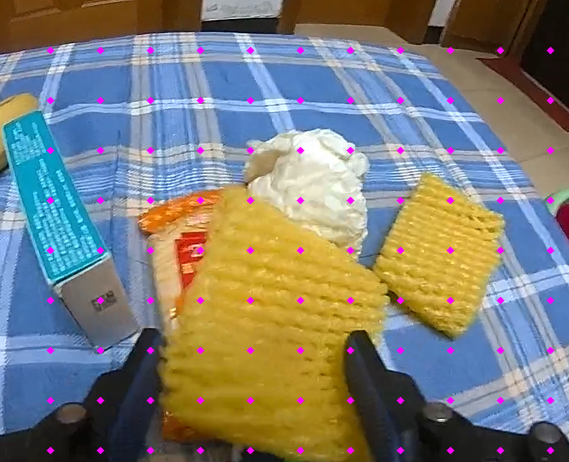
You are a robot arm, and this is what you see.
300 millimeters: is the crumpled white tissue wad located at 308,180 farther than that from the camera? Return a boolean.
false
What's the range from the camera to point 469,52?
approx. 2197 millimeters
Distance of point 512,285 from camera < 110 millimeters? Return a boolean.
false
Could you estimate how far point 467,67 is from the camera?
approx. 1983 millimeters
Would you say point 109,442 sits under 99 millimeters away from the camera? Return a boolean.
true
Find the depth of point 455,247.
approx. 174 millimeters
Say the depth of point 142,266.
approx. 154 millimeters
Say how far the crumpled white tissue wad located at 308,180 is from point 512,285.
approx. 137 millimeters
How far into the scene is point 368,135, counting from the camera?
approx. 241 millimeters
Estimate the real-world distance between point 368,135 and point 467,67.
approx. 2223 millimeters
